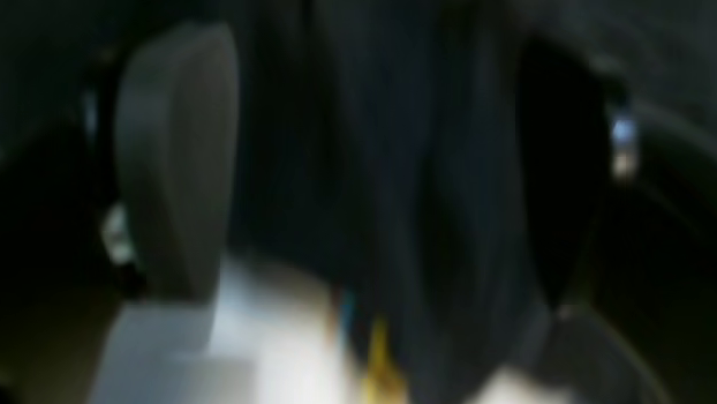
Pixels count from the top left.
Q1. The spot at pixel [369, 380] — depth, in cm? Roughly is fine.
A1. Roughly 21 centimeters from the viewpoint.

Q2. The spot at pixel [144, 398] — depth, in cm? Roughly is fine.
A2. Roughly 22 centimeters from the viewpoint.

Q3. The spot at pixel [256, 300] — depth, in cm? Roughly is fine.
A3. Roughly 22 centimeters from the viewpoint.

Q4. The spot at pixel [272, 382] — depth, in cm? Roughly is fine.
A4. Roughly 22 centimeters from the viewpoint.

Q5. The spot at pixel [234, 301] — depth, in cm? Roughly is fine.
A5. Roughly 22 centimeters from the viewpoint.

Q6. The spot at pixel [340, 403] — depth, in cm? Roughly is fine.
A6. Roughly 22 centimeters from the viewpoint.

